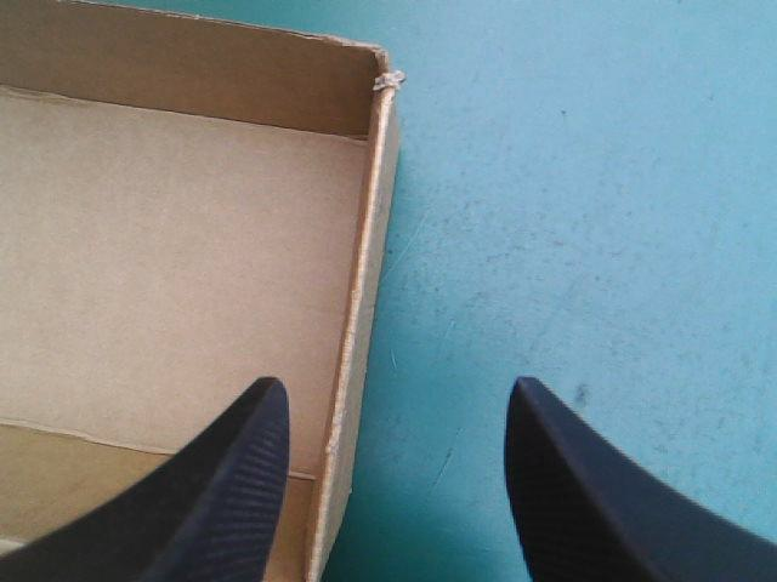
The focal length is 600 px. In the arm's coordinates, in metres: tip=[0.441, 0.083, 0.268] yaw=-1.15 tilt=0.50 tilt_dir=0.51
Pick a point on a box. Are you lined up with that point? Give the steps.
Box: pixel (182, 244)
Going straight down, the gripper lands at: (404, 374)
Error right in the image ≈ -0.121 m
Error up in the image ≈ 0.066 m
Image right, in the arm's axes = (cos(yaw), sin(yaw)) = (cos(-1.15), sin(-1.15)) = (0.408, -0.913)
Image up, in the arm's axes = (-sin(yaw), cos(yaw)) = (0.913, 0.408)
Move = error right × image right + error up × image up = -0.121 × (0.408, -0.913) + 0.066 × (0.913, 0.408) = (0.011, 0.137) m
Target = tip + move = (0.441, 0.083) + (0.011, 0.137) = (0.452, 0.220) m
Length of the move = √(0.011² + 0.137²) = 0.137 m
Lined up (within 0.02 m)? 0.137 ≥ 0.02, so no
